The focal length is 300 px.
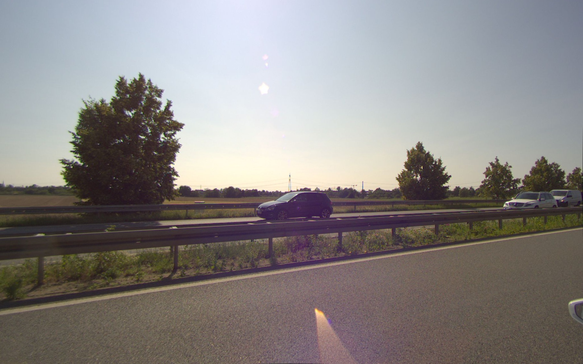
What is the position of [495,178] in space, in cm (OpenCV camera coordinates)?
(2663, -70, 3948)

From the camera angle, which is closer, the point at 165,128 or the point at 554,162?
the point at 165,128

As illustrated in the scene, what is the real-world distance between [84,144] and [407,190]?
29180 mm

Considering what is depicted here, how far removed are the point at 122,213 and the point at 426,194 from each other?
28097mm

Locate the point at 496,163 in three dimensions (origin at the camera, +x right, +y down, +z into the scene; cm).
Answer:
(2715, -264, 3997)

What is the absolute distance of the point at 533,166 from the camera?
48.1m

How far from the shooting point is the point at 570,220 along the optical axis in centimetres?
1408

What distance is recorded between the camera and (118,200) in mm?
16191

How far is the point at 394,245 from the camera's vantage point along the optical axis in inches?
305

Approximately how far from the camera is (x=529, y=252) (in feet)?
23.0

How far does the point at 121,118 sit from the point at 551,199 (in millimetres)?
28842

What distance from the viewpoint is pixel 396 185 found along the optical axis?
109ft

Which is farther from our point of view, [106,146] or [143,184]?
[143,184]

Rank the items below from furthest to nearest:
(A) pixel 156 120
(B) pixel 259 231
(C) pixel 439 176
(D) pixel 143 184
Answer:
(C) pixel 439 176 → (A) pixel 156 120 → (D) pixel 143 184 → (B) pixel 259 231

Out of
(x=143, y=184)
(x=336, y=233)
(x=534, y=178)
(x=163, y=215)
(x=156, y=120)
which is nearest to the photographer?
(x=336, y=233)

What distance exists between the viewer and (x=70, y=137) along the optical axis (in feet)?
51.7

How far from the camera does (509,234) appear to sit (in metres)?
9.41

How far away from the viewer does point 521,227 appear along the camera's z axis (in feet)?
36.7

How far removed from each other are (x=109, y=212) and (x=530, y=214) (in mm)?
20140

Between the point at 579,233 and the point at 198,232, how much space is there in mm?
12125

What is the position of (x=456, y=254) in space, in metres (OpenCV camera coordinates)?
(3.55, 1.48, 6.51)

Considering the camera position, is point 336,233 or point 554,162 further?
point 554,162

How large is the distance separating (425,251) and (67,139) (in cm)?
1782
